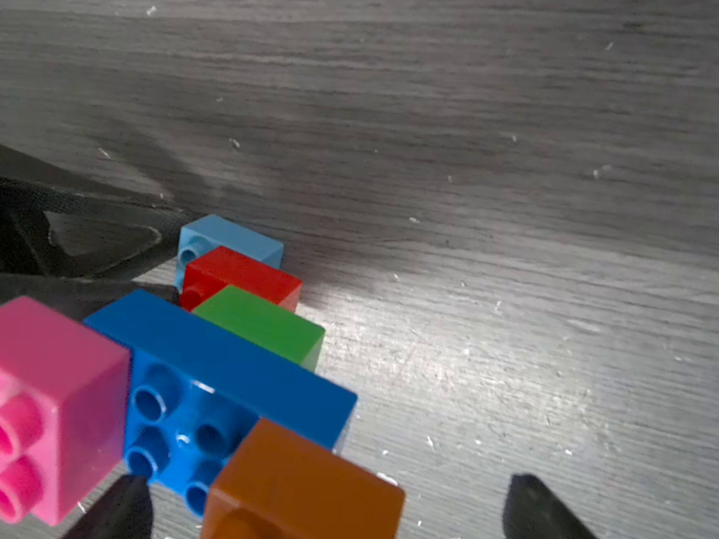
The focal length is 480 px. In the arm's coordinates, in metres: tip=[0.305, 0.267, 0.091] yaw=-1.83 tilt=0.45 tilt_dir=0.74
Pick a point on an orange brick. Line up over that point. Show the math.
Orange brick: at (299, 528)
Where the gripper would land: (348, 496)
Offset right in the image ~ -0.002 m
Offset up in the image ~ 0.007 m, after correcting for the viewing angle (in raw pixels, the point is below the landing spot)
Image right, in the arm's axes = (cos(yaw), sin(yaw)) = (cos(-1.83), sin(-1.83)) = (-0.256, -0.967)
Image up, in the arm's axes = (-sin(yaw), cos(yaw)) = (0.967, -0.256)
Move = offset right * image right + offset up * image up = -0.002 * (-0.256, -0.967) + 0.007 * (0.967, -0.256) = (0.007, 0.000) m
Target = tip + move = (0.305, 0.267) + (0.007, 0.000) = (0.312, 0.267) m
Length of the move = sqrt(0.007**2 + 0.000**2) = 0.007 m
Lined up before the move (within 0.02 m)? 0.007 < 0.02, so yes
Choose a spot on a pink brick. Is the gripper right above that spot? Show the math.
Pink brick: at (26, 390)
Where the gripper would land: (348, 496)
Offset right in the image ~ -0.055 m
Offset up in the image ~ 0.022 m
Image right, in the arm's axes = (cos(yaw), sin(yaw)) = (cos(-1.83), sin(-1.83)) = (-0.256, -0.967)
Image up, in the arm's axes = (-sin(yaw), cos(yaw)) = (0.967, -0.256)
Move = offset right * image right + offset up * image up = -0.055 * (-0.256, -0.967) + 0.022 * (0.967, -0.256) = (0.035, 0.048) m
Target = tip + move = (0.305, 0.267) + (0.035, 0.048) = (0.340, 0.315) m
Length of the move = sqrt(0.035**2 + 0.048**2) = 0.059 m
Lined up (within 0.02 m)? 0.059 >= 0.02, so no
